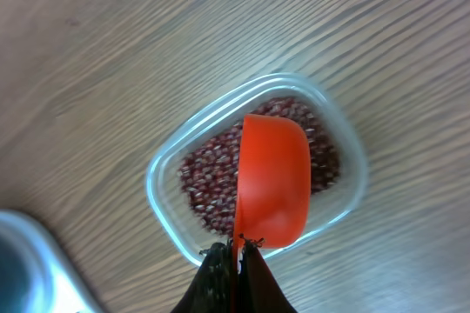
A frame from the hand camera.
Does hugging the right side of the frame give more or less clearance from the bowl seen at (335, 201) than hugging the left side?
A. less
B. more
-> A
After flipping this image so top swaps with bottom, is the bowl seen at (335, 201) on the left or right?
A. right
B. left
-> A
